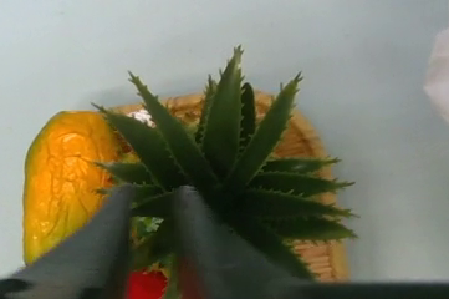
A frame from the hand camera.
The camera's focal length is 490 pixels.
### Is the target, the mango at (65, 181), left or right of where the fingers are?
My answer: left.

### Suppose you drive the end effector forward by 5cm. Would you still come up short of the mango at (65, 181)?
Yes.

